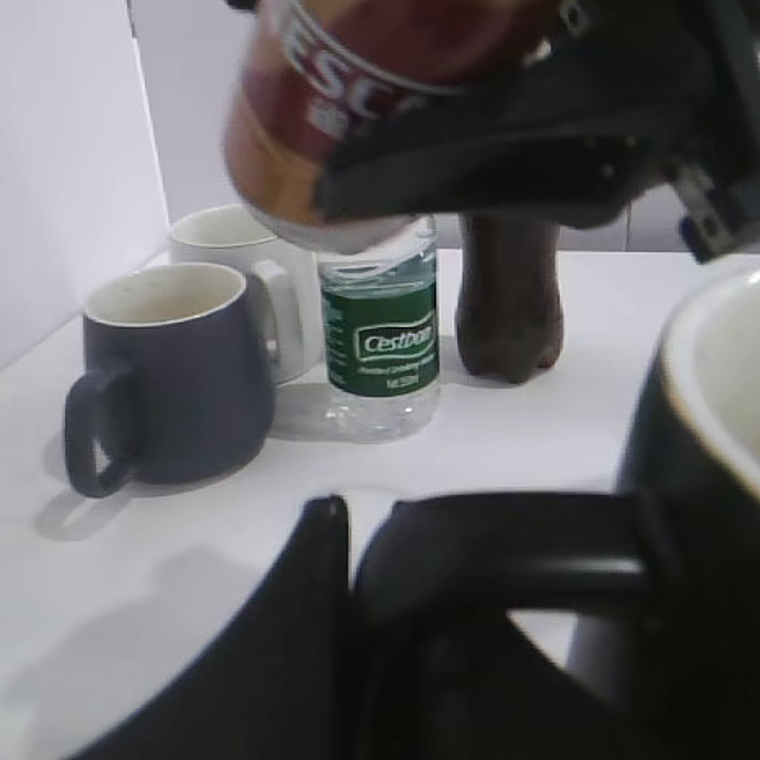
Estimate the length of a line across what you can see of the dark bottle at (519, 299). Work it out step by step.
Physical size ≈ 5.3 cm
Opposite edges: (459, 299), (559, 299)
Size in pixels = 559 − 459 = 100 px
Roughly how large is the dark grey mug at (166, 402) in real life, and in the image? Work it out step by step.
Physical size ≈ 11.2 cm
Opposite edges: (149, 268), (177, 484)
Size in pixels = √((177 − 149)² + (484 − 268)²) = 218 px
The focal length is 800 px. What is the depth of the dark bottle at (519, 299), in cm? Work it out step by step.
Depth = focal length × physical size ÷ size in pixels = 800 × 5.3 ÷ 100 = 42.4 cm
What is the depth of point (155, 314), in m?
0.405
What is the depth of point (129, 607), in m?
0.310
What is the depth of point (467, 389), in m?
0.443
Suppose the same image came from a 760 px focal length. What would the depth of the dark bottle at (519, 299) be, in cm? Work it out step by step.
Depth = focal length × physical size ÷ size in pixels = 760 × 5.3 ÷ 100 = 40.3 cm
